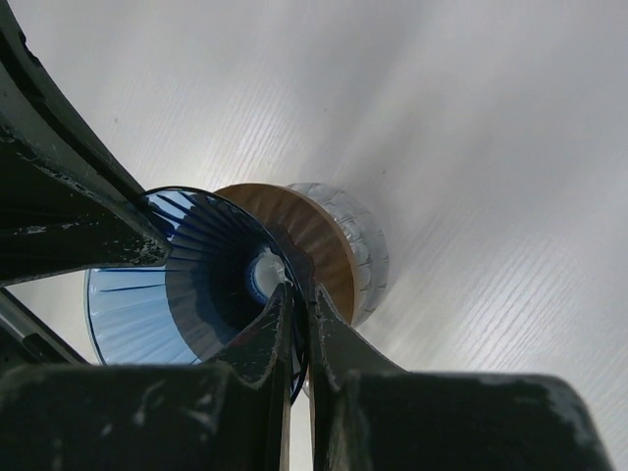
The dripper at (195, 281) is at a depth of 18.0 centimetres.
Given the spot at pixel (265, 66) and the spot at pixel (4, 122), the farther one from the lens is the spot at pixel (265, 66).
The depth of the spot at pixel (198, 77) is 29.7 centimetres.
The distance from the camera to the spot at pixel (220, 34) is 28.7 centimetres.
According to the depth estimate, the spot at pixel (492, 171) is 24.0 centimetres from the camera.
